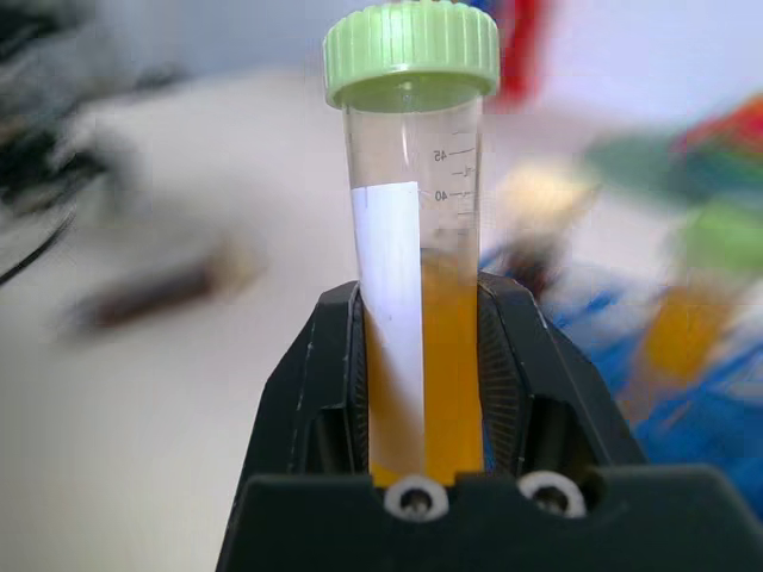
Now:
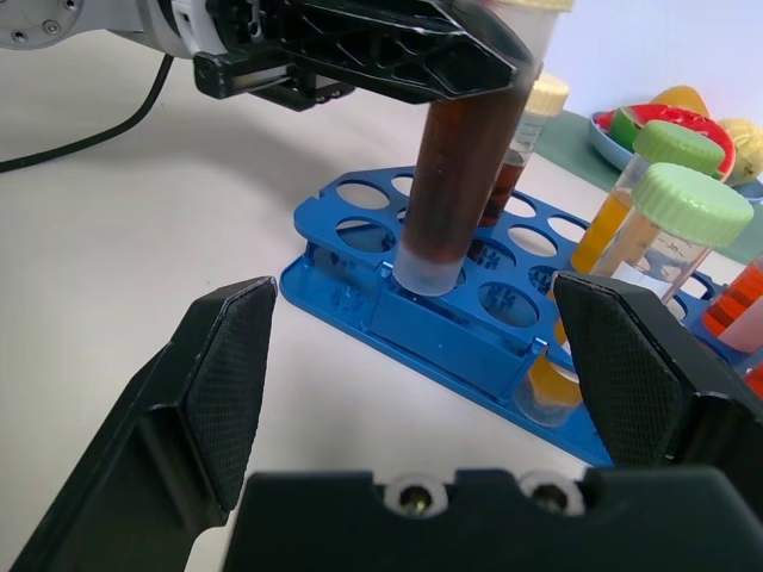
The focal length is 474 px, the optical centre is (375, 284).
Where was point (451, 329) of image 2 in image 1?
hidden
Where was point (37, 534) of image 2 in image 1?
on the gripper
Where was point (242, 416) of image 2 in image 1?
on the gripper
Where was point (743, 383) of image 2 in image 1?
on the gripper
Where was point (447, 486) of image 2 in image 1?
on the gripper
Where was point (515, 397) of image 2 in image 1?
hidden
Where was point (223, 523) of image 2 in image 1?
on the gripper
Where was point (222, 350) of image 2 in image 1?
on the gripper
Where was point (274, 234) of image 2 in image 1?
hidden
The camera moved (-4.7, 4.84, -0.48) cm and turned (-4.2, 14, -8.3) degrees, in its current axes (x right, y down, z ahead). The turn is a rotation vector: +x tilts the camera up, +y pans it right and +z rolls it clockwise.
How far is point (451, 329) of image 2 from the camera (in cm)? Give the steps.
Match in image 1: hidden, so can't triangulate
Depth ≈ 19.8 cm
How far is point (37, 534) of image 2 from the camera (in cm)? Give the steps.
Match in image 1: it moves with the camera, so can't triangulate
Depth ≈ 5.1 cm
